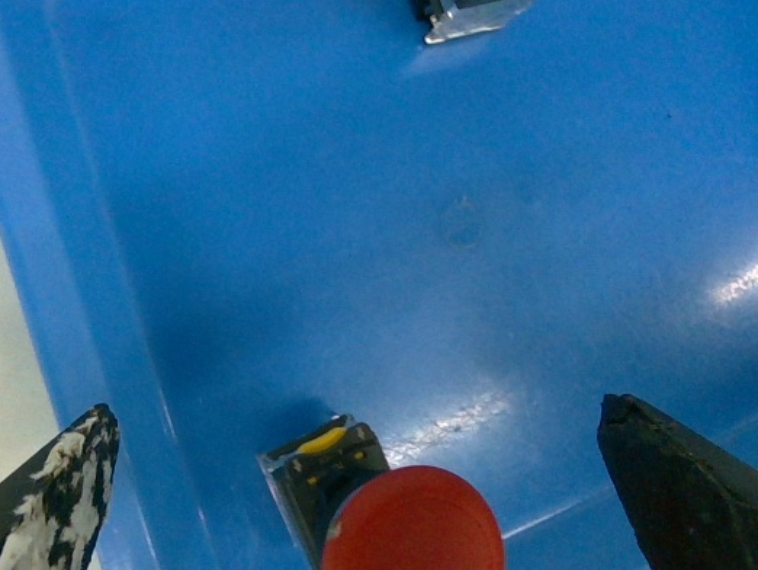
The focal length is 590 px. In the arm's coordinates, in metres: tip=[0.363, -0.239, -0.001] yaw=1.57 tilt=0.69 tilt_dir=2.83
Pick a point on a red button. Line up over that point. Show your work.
Red button: pixel (410, 546)
Where the gripper would land: (281, 396)
Offset right in the picture ≈ 0.012 m
Offset up in the picture ≈ -0.025 m
Picture right, in the arm's axes = (cos(yaw), sin(yaw)) = (cos(1.57), sin(1.57)) = (0.001, 1.000)
Picture up, in the arm's axes = (-sin(yaw), cos(yaw)) = (-1.000, 0.001)
Move = offset right × picture right + offset up × picture up = 0.012 × (0.001, 1.000) + (-0.025) × (-1.000, 0.001) = (0.025, 0.012) m
Target = tip + move = (0.363, -0.239) + (0.025, 0.012) = (0.388, -0.227) m
Length of the move = √(0.025² + 0.012²) = 0.028 m
Lined up to begin with (within 0.02 m)? 0.028 ≥ 0.02, so no
